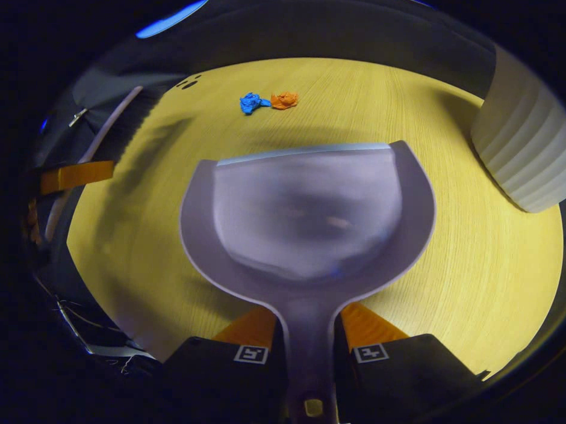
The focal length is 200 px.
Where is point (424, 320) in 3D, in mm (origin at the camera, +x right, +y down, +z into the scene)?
(115, 106, 104)

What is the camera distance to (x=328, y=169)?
0.173 m

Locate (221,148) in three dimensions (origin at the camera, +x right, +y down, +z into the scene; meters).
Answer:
(-0.081, -0.092, 0.229)

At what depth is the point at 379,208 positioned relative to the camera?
15.6cm

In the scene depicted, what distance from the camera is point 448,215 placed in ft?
0.441

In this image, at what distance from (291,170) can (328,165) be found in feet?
0.117

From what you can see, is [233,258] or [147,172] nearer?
[233,258]

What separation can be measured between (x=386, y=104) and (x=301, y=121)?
0.437 feet

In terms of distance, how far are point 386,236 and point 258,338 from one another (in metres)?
0.133

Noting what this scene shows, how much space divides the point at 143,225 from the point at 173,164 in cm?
10.5

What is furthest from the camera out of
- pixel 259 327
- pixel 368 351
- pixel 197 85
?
pixel 197 85

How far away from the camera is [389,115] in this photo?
0.200 meters

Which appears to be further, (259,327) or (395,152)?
(395,152)

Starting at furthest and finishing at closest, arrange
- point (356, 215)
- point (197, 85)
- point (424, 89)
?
point (197, 85), point (424, 89), point (356, 215)

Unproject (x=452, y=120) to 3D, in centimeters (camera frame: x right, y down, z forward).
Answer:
(25.7, -16.9, 17.9)

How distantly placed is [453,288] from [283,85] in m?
0.401

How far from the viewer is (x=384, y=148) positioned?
163 millimetres

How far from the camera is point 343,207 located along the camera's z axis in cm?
16.4

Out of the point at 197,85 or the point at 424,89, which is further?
the point at 197,85

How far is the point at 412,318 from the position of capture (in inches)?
4.29

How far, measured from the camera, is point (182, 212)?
0.507 ft

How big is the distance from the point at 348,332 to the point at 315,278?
0.068 metres

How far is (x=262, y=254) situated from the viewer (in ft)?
0.546
